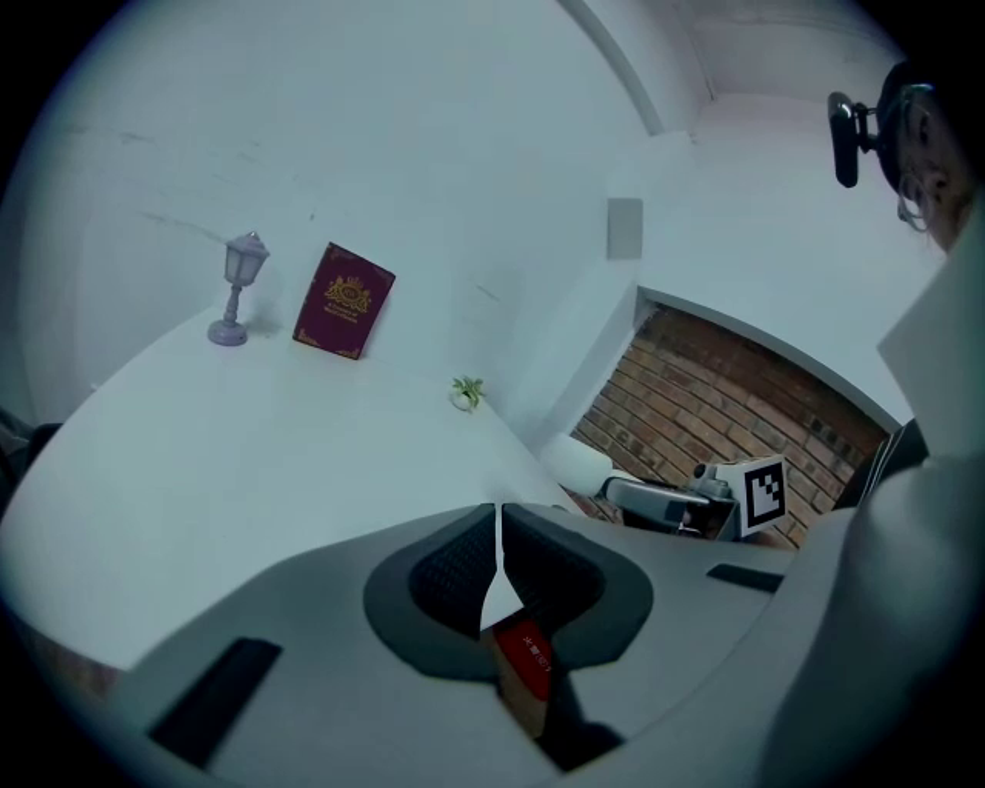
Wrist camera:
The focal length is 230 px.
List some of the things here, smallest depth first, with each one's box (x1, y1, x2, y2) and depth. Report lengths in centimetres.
- maroon book: [294, 243, 396, 359], 42.7 cm
- small green potted plant: [449, 377, 485, 412], 58.7 cm

